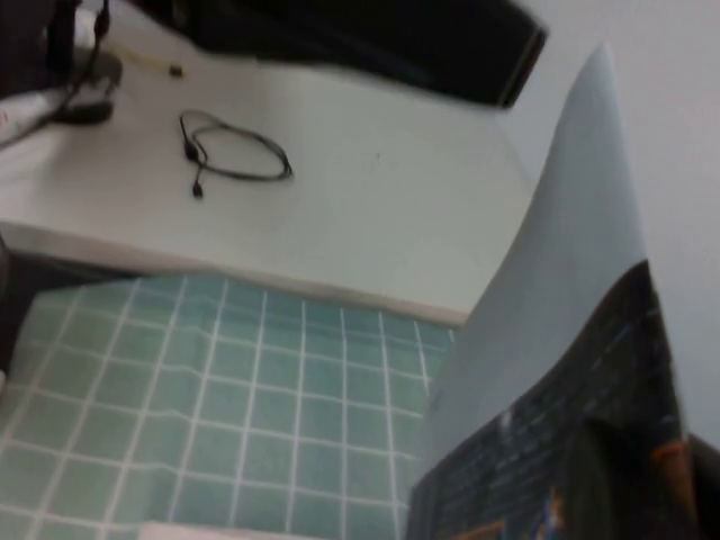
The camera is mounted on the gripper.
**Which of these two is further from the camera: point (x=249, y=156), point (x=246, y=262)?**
point (x=249, y=156)

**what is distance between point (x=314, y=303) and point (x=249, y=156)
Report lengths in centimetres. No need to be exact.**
17 cm

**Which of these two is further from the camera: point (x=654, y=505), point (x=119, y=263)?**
point (x=119, y=263)

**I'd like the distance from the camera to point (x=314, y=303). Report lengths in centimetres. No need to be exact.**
55 cm

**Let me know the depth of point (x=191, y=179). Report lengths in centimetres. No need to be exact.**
58 cm

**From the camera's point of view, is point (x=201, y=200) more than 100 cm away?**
no

